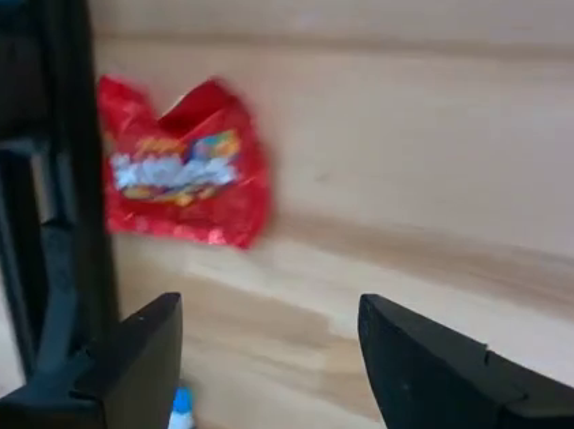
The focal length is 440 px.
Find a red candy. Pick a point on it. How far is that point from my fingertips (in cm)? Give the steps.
Where the fingertips would meet: pixel (272, 312), depth: about 11.0 cm
Red candy: pixel (184, 166), depth: about 16.7 cm
Forward = object depth - fingertip depth = 16.7 - 11.0 = 5.7 cm
Right of the fingertips: about -2.8 cm
Down from the fingertips: about -4.5 cm
Distance = sqrt(forward^2 + right^2 + down^2) = sqrt(5.7^2 + (-2.8)^2 + (-4.5)^2) = 7.8 cm
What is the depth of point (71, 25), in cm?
17.4
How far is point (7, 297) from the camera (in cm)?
25.6
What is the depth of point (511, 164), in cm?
12.6
